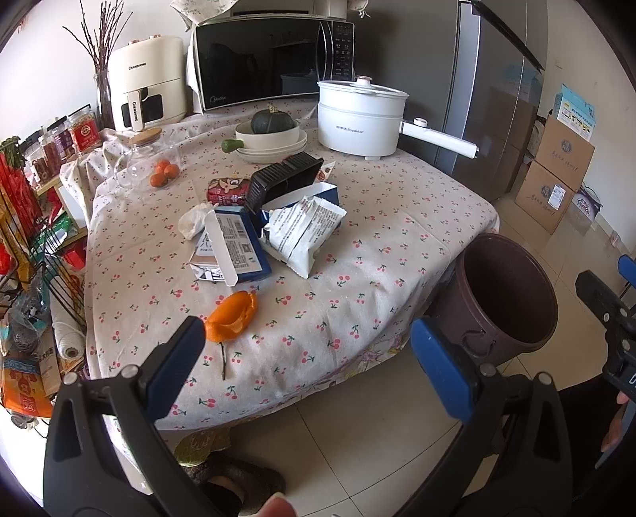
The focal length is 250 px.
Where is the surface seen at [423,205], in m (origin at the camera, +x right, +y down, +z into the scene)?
(0.218, -0.085, 0.419)

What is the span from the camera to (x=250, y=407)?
226mm

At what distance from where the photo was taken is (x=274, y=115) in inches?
19.29

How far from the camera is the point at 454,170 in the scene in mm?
615

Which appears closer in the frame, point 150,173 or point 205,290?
point 205,290

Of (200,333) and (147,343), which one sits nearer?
(200,333)

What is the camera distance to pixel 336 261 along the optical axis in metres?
0.33

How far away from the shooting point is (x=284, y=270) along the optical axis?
0.32 meters

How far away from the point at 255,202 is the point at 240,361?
18.5cm

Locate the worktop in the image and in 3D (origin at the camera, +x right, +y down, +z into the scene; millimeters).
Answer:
[398, 223], at (146, -43, 373)

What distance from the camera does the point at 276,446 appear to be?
1.258ft

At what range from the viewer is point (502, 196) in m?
1.05

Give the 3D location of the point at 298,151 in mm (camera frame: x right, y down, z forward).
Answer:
(-20, -221, 518)

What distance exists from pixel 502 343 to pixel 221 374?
14.89 inches

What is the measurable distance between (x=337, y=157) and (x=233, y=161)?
0.827 feet

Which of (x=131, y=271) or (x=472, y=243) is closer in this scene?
(x=131, y=271)

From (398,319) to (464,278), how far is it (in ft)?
0.42

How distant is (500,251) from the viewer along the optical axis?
41.2 cm
